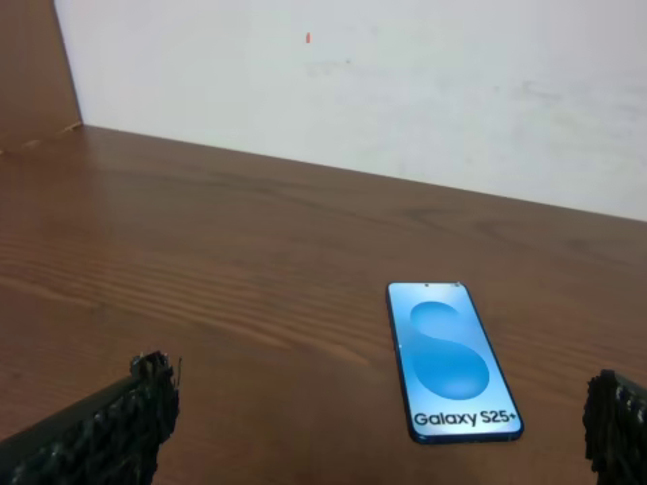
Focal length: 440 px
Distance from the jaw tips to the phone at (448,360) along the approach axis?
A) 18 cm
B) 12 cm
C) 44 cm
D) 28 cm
A) 18 cm
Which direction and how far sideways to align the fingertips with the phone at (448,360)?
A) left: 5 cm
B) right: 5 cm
B) right: 5 cm
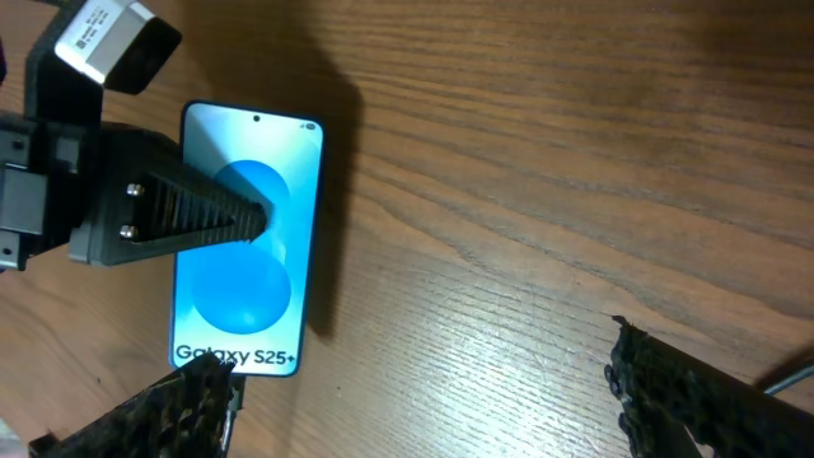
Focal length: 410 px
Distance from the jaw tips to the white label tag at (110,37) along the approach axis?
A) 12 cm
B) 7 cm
A) 12 cm
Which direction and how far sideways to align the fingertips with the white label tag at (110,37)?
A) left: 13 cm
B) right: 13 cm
A) left: 13 cm
